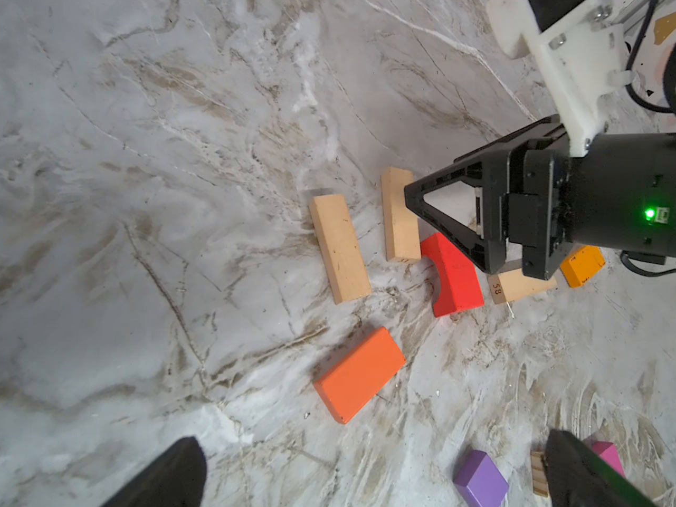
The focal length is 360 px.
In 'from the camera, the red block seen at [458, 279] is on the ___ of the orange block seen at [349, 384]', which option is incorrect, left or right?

left

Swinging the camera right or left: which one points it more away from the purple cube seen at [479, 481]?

left

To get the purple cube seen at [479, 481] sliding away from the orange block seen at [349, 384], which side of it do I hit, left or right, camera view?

left

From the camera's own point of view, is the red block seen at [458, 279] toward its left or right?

right

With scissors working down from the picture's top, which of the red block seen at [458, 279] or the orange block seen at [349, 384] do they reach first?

the red block

